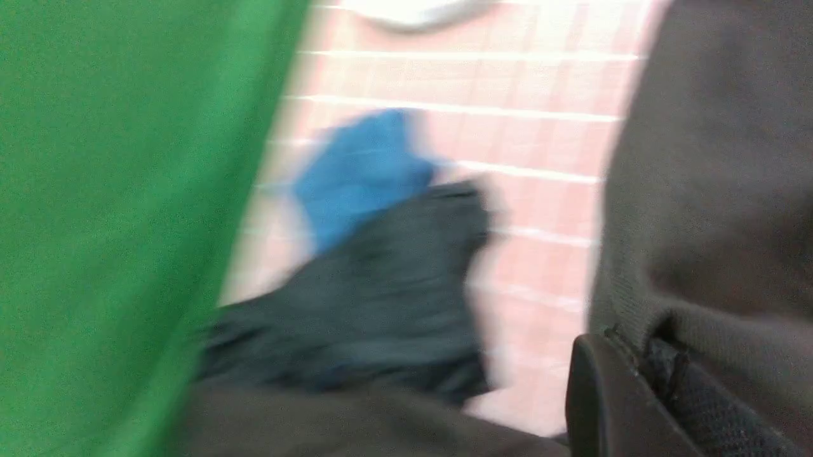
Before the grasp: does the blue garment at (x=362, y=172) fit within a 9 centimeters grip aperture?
no
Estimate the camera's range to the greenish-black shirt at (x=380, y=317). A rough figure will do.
46 centimeters from the camera.
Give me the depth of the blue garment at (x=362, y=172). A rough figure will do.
50 centimeters, roughly.
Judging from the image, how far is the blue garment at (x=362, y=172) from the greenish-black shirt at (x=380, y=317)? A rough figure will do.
Best guess: 13 centimeters.
